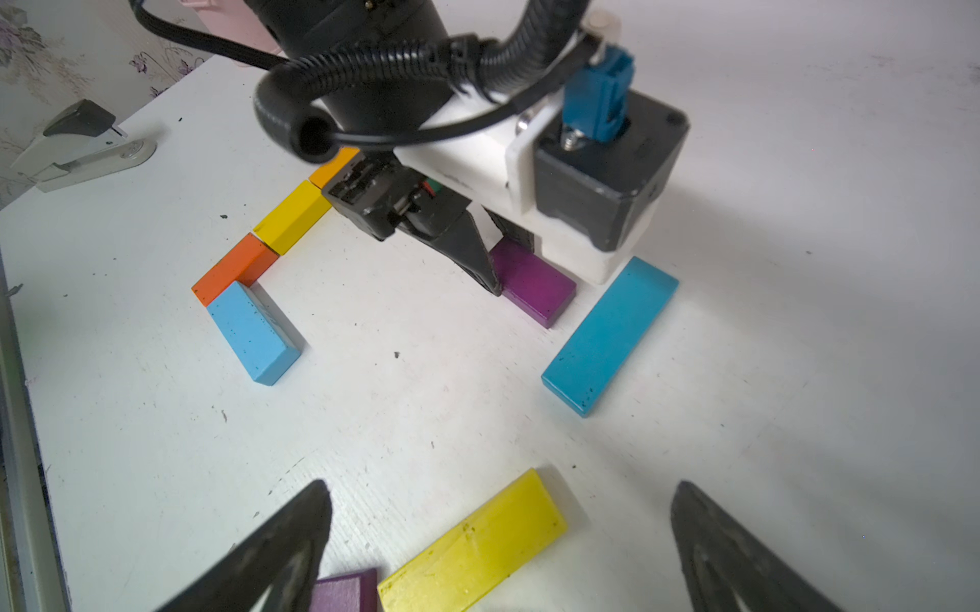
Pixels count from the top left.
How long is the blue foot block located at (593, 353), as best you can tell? 90 mm
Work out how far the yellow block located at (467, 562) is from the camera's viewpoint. 159 mm
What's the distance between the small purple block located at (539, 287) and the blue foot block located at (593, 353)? 50 mm
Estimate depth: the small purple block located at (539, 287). 212 mm
